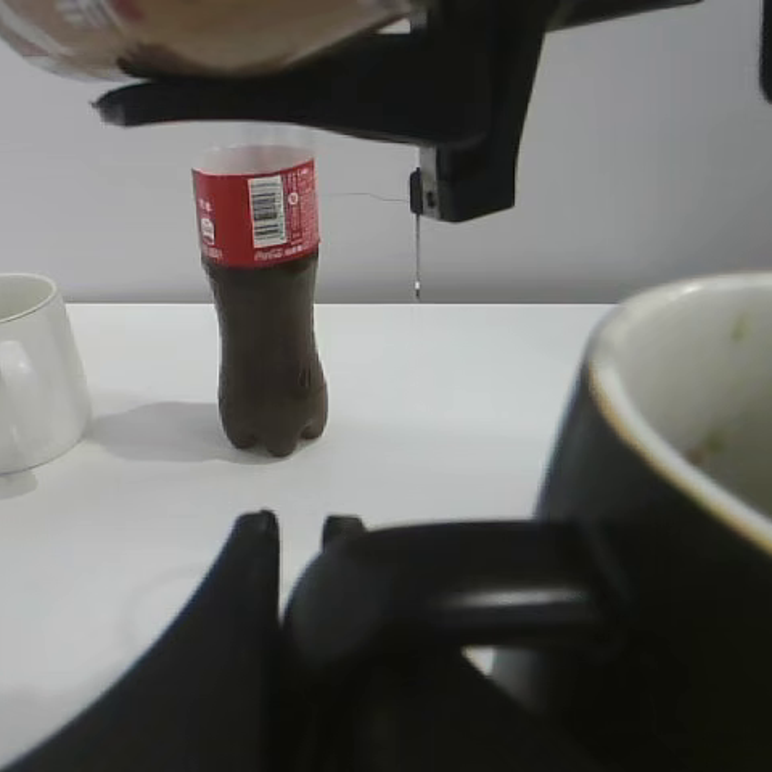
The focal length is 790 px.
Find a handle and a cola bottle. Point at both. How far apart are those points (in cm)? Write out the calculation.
Handle: pixel (24, 385), depth ≈ 41.0 cm
Cola bottle: pixel (253, 192), depth ≈ 37.1 cm
Offset in the image plane ≈ 15.1 cm
Depth offset = 41.0 - 37.1 = 3.9 cm
Distance = √(offset in the image plane² + depth offset²) = √(15.1² + 3.9²) = 15.6 cm
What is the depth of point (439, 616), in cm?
6.6
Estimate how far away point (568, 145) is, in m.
0.586
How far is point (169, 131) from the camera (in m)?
0.609
